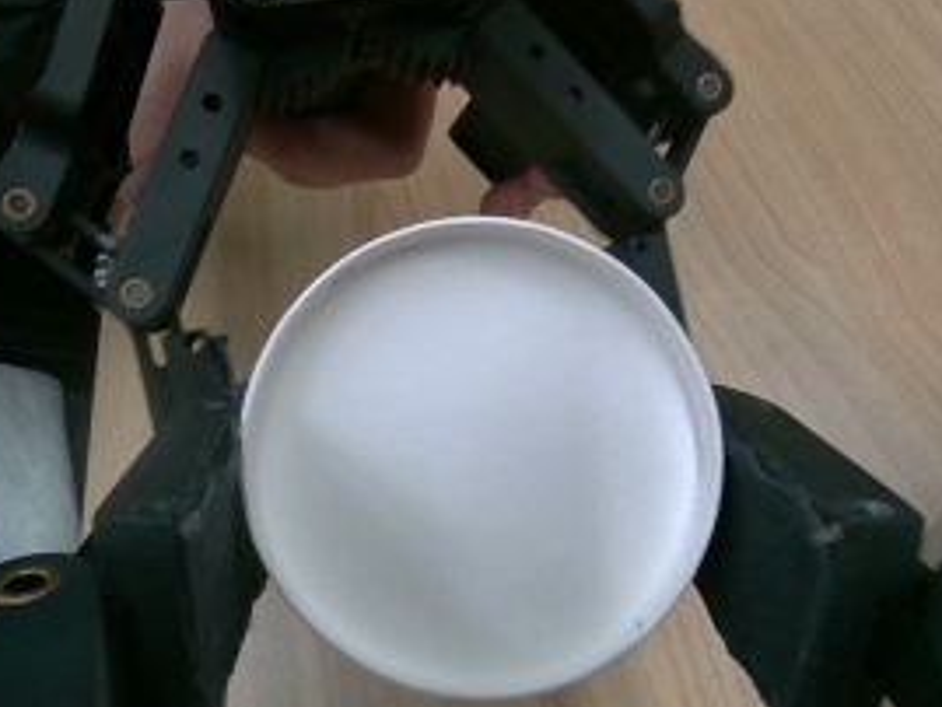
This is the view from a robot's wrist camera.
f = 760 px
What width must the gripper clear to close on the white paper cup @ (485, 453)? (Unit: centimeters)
5.1 centimeters
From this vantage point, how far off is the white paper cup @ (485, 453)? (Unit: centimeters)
8.3 centimeters
